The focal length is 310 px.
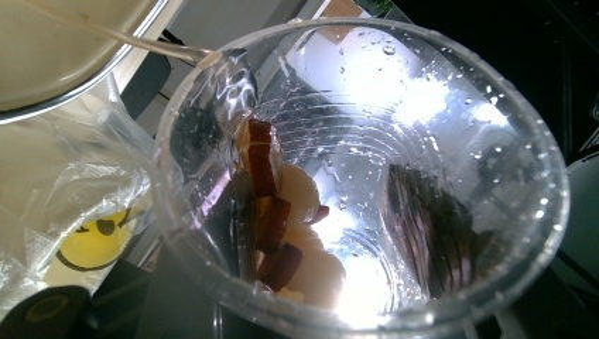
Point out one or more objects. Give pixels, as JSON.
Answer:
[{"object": "cup", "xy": [366, 175]}]

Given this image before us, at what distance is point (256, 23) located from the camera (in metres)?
1.579
